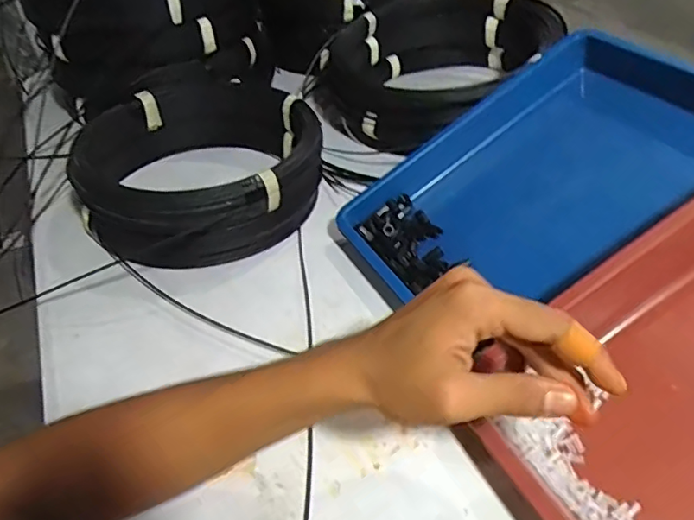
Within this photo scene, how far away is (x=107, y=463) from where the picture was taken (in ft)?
0.94

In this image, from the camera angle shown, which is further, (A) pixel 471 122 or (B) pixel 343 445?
(A) pixel 471 122

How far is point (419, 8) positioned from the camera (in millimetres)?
807

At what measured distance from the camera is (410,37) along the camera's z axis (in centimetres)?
83.1

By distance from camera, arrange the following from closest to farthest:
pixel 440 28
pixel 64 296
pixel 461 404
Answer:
pixel 461 404 < pixel 64 296 < pixel 440 28

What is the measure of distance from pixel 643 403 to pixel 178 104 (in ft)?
1.99

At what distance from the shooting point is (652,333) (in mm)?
401

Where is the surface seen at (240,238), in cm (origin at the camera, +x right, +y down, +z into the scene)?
(-10.4, -2.1, 53.2)

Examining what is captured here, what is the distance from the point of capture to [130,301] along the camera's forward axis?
1.638 ft

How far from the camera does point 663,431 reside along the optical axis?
14.61 inches

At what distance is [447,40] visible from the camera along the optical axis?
33.26 inches

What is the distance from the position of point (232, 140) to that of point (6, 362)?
3.480ft

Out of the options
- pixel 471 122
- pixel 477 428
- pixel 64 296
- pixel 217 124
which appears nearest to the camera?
pixel 477 428

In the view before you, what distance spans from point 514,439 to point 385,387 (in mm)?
148

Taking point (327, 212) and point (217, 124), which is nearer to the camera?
point (327, 212)

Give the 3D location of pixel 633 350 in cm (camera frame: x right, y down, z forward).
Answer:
(20.1, 6.3, 40.0)

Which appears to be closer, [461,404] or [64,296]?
[461,404]

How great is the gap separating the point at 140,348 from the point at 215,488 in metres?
0.16

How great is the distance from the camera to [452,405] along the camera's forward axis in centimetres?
26.1

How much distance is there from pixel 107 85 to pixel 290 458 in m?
0.53

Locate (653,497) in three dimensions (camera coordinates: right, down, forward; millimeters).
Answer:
(188, 146, 351)

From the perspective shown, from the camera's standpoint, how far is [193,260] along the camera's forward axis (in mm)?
534

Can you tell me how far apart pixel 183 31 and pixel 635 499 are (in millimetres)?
660
